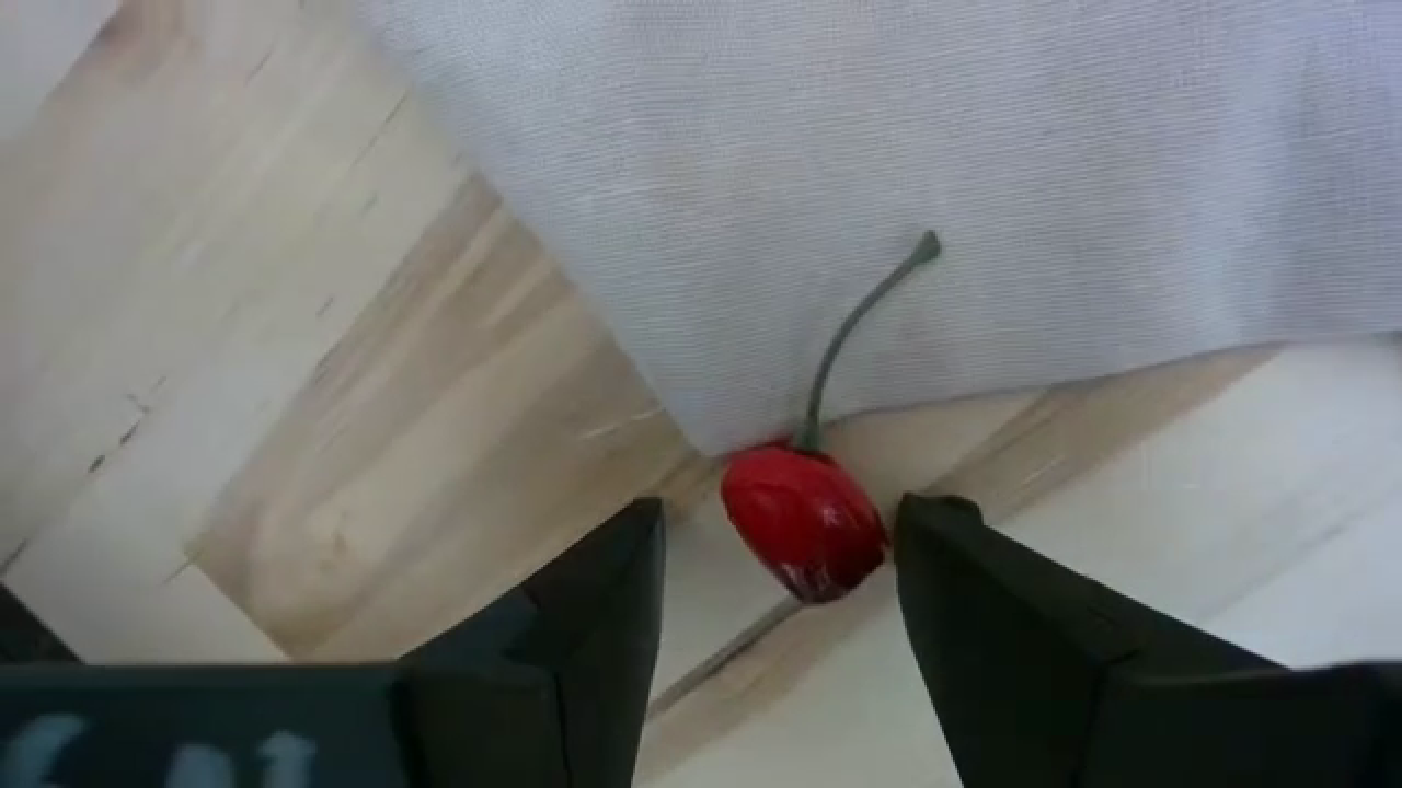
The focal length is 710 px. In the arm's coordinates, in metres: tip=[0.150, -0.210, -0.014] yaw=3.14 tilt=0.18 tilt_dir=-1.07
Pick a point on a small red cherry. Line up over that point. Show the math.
Small red cherry: pixel (805, 519)
Where the gripper would land: (773, 525)
Error right in the picture ≈ 0.004 m
Error up in the picture ≈ 0.006 m
Picture right, in the arm's axes = (cos(yaw), sin(yaw)) = (cos(3.14), sin(3.14)) = (-1.000, 0.002)
Picture up, in the arm's axes = (-sin(yaw), cos(yaw)) = (-0.002, -1.000)
Move = error right · picture right + error up · picture up = 0.004 · (-1.000, 0.002) + 0.006 · (-0.002, -1.000) = (-0.004, -0.006) m
Target = tip + move = (0.150, -0.210) + (-0.004, -0.006) = (0.146, -0.216) m
Length of the move = √((-0.004)² + (-0.006)²) = 0.007 m
Lined up already (within 0.02 m)? 0.007 < 0.02, so yes
